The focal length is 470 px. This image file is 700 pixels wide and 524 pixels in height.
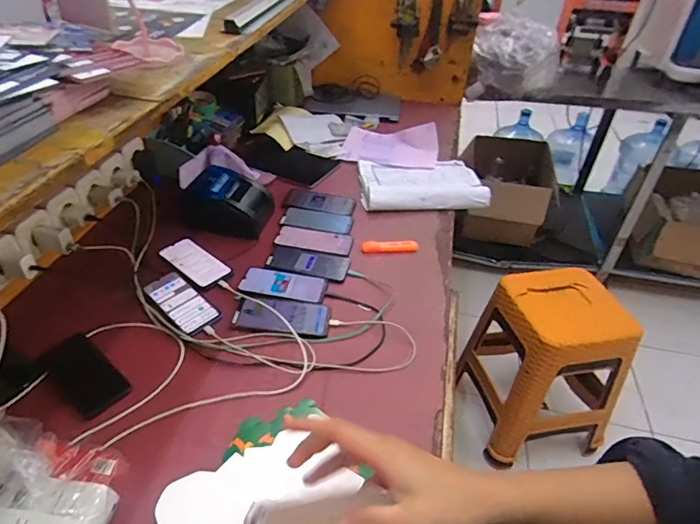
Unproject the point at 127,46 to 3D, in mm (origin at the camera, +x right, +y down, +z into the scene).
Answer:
(-327, -318, 672)

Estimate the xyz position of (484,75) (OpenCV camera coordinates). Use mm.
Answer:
(477, -665, 1742)

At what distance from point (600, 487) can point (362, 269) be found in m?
0.660

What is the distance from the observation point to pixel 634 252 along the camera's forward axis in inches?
90.68

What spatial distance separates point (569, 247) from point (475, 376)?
1.230 m

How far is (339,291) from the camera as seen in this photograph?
929 millimetres

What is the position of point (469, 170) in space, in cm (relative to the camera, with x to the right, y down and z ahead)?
(33.7, -25.9, 138.3)

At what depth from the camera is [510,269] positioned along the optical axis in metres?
2.404

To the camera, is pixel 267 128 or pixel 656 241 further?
pixel 656 241

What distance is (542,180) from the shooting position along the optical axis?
270.4cm

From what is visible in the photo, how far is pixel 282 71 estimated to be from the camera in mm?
1609

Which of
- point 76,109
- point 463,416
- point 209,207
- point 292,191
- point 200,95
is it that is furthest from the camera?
point 463,416

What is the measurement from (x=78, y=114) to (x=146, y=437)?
0.439m

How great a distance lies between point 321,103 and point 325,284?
3.118 ft

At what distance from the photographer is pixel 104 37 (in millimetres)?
707

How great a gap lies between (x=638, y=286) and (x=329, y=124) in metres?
1.773

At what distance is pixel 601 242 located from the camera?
8.459 ft

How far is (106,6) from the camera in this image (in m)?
0.710

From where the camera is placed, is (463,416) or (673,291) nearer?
(463,416)

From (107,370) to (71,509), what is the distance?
0.842 feet

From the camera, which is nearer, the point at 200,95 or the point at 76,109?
the point at 76,109

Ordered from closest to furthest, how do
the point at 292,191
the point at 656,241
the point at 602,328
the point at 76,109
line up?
the point at 76,109, the point at 292,191, the point at 602,328, the point at 656,241

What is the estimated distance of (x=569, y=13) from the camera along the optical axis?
6.672ft
